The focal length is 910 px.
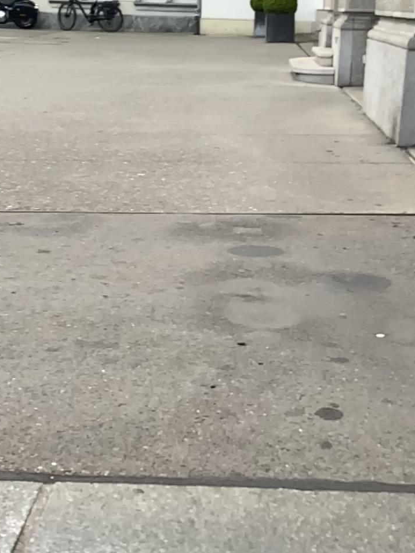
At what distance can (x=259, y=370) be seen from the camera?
6.16ft

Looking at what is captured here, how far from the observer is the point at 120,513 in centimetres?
131

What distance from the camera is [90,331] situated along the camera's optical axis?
2.13 m

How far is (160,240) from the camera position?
10.4ft

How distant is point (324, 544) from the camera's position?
1.24 metres

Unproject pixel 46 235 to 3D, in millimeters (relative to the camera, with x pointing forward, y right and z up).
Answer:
(3264, -568, 143)

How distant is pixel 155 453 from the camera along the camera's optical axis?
1502mm

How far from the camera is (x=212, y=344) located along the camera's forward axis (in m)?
2.04

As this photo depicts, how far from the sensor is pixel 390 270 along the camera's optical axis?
108 inches

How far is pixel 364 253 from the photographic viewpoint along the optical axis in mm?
2977
